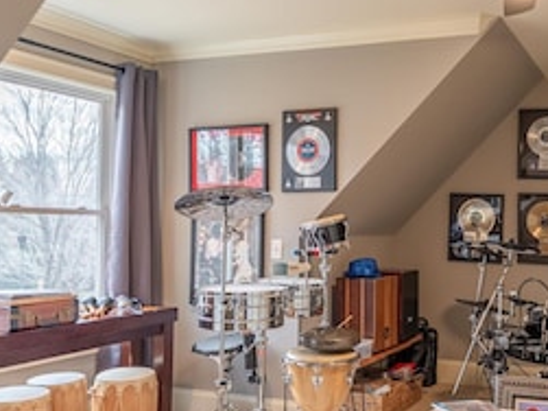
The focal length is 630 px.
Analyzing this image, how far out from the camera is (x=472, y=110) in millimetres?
4653

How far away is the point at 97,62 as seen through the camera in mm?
4495

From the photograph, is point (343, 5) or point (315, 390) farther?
point (343, 5)

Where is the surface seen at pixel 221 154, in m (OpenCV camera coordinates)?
(-0.32, -0.33, 4.56)

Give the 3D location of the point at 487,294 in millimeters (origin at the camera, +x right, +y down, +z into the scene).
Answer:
(1844, 755, 5156)

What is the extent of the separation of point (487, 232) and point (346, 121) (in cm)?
189

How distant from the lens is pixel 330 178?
4.13 metres

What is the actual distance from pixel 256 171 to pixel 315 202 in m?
0.47

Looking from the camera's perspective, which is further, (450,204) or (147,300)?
(450,204)

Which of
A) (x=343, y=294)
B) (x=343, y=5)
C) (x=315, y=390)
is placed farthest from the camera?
(x=343, y=294)

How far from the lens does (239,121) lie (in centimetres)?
452

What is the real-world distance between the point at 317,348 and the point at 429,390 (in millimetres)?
2301

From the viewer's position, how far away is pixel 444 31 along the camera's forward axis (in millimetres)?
3849

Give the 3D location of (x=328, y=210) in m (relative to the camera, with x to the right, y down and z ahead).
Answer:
(0.38, 0.05, 4.24)

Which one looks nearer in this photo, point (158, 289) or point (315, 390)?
point (315, 390)

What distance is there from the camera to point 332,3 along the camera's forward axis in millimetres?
3685

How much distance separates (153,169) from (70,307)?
130 centimetres

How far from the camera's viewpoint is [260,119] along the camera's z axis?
4448mm

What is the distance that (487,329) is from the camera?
16.7 ft

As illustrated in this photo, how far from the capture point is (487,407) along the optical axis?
1.89m

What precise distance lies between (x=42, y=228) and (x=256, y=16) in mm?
1844

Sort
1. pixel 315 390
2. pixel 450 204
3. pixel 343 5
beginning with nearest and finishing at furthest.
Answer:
pixel 315 390 < pixel 343 5 < pixel 450 204

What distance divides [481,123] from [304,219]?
6.01 ft
